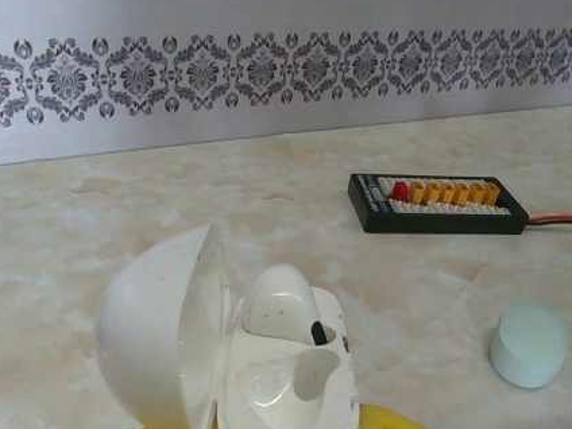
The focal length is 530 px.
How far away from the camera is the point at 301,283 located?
0.093 m

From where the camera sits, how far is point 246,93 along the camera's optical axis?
1.754 ft

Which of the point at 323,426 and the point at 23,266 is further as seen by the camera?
the point at 23,266

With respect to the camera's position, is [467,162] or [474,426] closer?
[474,426]

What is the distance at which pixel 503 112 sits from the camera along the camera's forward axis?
2.310 ft

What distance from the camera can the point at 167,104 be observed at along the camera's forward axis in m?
0.505

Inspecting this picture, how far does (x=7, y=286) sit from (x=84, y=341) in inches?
2.98

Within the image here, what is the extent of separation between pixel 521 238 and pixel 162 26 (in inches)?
14.12

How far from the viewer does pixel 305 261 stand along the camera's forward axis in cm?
39.6

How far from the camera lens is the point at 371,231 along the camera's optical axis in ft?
1.426

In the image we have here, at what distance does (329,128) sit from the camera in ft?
1.971

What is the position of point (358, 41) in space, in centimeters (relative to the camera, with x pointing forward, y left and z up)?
(55.8, -7.5, 17.8)

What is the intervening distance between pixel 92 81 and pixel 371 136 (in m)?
0.294

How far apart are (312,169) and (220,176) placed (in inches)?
3.58

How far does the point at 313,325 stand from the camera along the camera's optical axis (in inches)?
3.49

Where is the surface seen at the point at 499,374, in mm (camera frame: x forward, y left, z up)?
(321, -132, -99)

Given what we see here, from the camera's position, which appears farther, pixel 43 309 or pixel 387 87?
pixel 387 87

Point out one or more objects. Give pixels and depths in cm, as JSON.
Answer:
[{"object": "white round plastic case", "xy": [267, 377], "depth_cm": 7.9}]
